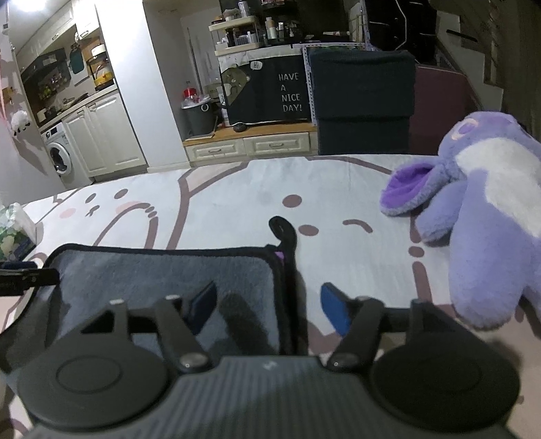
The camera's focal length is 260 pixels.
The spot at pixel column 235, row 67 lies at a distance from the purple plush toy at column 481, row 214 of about 185.2 cm.
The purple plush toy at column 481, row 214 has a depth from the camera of 12.5 cm.
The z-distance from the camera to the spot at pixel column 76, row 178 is 225.9 cm.
